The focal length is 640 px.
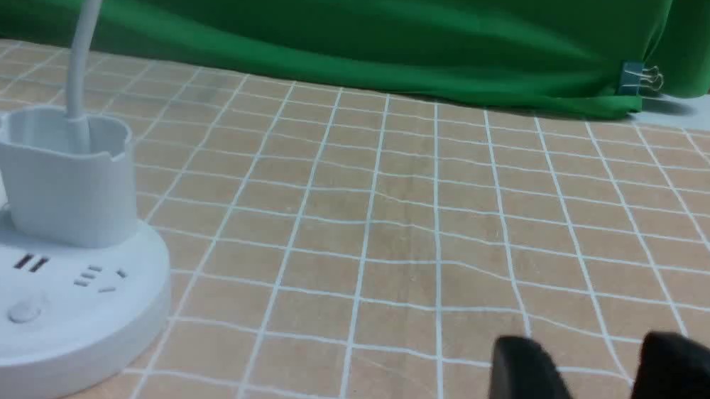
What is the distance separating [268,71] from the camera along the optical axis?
67.4 cm

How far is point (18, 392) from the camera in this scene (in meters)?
0.290

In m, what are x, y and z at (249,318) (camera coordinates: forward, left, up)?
(0.360, 0.059, -0.067)

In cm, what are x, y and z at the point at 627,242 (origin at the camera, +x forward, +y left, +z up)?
(47.2, -19.9, -3.1)

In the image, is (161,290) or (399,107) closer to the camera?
(161,290)

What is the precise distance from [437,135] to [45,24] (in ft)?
1.386

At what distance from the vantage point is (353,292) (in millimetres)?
390

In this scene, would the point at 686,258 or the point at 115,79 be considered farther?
the point at 115,79

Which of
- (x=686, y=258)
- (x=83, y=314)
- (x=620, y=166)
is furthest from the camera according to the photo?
(x=620, y=166)

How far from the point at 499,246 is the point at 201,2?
1.326 ft

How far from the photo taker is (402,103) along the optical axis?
2.155 feet

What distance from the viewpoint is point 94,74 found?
63.6 centimetres

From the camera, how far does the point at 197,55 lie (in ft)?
2.205

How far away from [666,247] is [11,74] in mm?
588

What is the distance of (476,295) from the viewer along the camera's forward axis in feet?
1.311

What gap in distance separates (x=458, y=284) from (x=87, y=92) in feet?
1.298

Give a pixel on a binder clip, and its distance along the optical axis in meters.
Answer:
(639, 77), 0.630 meters

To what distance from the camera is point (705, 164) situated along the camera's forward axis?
60.3 centimetres
